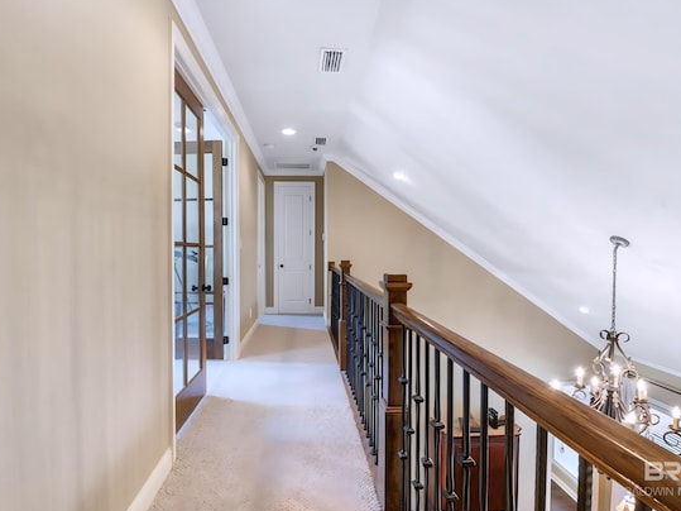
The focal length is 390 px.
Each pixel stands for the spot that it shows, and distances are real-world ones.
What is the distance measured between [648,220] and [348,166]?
369 centimetres

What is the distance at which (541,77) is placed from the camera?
6.53 feet

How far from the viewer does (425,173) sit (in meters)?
4.05

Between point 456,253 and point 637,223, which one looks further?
point 456,253

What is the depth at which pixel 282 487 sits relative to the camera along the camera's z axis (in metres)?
1.85

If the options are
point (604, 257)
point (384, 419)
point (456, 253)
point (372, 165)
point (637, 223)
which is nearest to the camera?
point (384, 419)

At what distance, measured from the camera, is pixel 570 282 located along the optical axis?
4.35m

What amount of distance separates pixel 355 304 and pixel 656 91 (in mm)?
2040

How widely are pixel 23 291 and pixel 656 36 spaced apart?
7.11 feet

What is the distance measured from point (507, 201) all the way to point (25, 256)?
342 centimetres

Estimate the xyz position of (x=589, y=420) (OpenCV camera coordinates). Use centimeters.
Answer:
(37, 25, 60)

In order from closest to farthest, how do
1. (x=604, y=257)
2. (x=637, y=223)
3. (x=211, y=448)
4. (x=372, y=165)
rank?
(x=211, y=448) → (x=637, y=223) → (x=604, y=257) → (x=372, y=165)

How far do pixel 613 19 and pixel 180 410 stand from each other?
2.83 m

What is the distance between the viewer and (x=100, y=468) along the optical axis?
1.31m

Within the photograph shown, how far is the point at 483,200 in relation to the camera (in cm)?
377

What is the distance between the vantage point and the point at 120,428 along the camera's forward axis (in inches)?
57.1

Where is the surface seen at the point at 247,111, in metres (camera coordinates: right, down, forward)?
(-0.94, -1.43, 3.85)

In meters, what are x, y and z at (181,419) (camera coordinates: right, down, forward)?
(-0.98, 1.01, 2.36)

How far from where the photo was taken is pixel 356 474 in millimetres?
1975

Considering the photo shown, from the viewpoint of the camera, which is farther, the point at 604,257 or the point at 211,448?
the point at 604,257

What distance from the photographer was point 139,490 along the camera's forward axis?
1.62 meters

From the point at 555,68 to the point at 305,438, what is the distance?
236cm

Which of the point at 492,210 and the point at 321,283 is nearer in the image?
the point at 492,210
